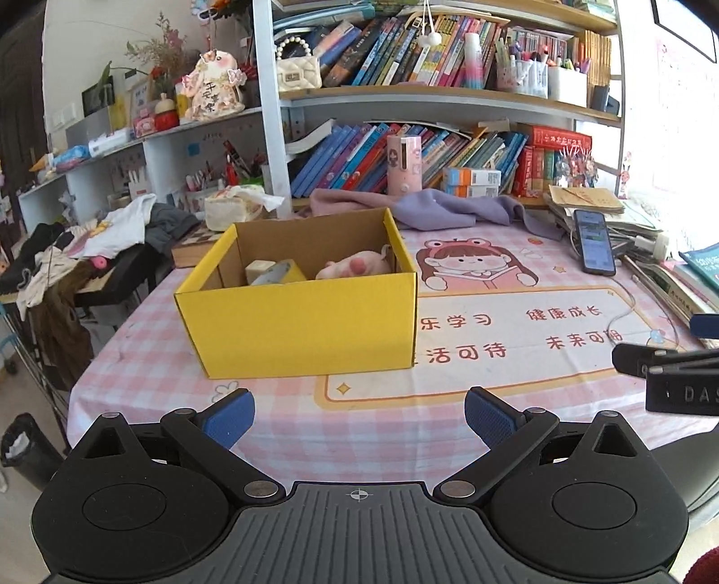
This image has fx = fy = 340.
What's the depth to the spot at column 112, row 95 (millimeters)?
784 mm
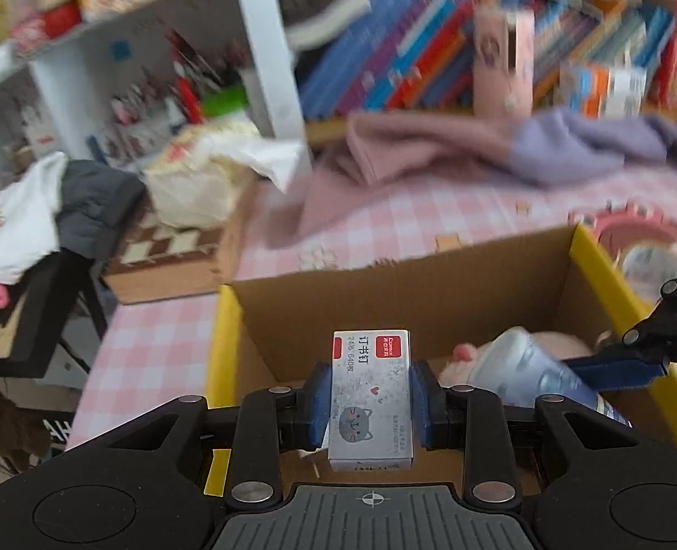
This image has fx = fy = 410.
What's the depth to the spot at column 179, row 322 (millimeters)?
402 mm
